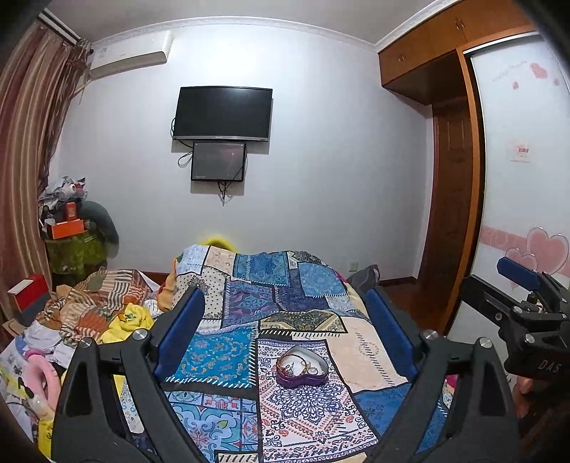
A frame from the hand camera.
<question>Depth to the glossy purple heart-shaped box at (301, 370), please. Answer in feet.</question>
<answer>1.2 feet.</answer>
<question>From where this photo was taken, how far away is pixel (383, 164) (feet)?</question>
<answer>6.0 feet.</answer>
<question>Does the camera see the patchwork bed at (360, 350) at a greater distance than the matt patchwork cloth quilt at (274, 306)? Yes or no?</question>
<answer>No.</answer>
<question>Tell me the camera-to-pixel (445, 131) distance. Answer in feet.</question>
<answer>5.3 feet.</answer>
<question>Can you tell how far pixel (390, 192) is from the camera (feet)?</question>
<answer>6.2 feet.</answer>
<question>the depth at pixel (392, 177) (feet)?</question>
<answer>6.1 feet.</answer>
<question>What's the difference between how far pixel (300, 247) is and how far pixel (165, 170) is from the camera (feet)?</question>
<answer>1.2 feet.</answer>
